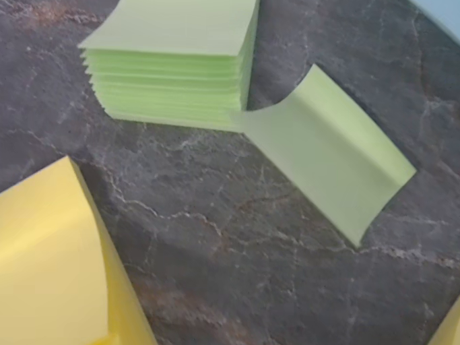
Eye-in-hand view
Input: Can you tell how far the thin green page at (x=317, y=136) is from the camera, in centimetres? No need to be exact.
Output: 16 cm
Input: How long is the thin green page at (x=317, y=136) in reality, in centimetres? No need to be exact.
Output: 5 cm
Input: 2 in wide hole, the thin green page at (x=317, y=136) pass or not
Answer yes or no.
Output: yes
